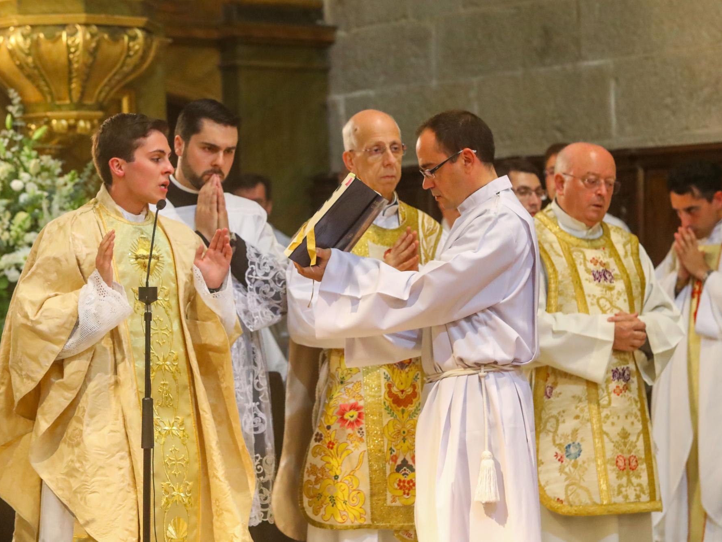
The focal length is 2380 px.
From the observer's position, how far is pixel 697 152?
46.6ft

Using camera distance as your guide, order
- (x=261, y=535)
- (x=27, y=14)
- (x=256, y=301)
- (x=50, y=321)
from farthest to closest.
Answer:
1. (x=27, y=14)
2. (x=261, y=535)
3. (x=256, y=301)
4. (x=50, y=321)

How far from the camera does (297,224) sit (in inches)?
688

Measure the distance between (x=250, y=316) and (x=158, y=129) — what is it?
4.51 feet

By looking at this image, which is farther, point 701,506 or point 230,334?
point 701,506

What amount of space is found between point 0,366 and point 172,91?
350 inches

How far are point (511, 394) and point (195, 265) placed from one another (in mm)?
1288

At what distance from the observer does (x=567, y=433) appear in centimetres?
973

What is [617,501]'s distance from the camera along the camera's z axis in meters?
9.62

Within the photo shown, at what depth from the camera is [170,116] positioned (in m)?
17.2

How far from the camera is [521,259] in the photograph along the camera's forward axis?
770 cm

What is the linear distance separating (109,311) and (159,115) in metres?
7.09

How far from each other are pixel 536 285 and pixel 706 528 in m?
4.35

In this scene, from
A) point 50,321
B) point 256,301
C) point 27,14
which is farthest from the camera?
point 27,14

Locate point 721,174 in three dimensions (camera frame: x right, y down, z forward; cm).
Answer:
(191, -51, 1259)

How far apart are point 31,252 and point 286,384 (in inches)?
84.7

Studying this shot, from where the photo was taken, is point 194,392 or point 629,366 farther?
point 629,366

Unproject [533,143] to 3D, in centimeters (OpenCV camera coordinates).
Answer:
(116, -86, 1600)

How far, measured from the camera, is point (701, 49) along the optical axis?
47.3ft

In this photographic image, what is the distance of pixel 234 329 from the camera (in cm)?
849

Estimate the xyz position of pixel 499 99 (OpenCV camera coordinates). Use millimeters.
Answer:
(957, -1181, 16387)

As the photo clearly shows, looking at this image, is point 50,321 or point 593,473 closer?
point 50,321

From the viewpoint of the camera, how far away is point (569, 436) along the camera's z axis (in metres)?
9.72
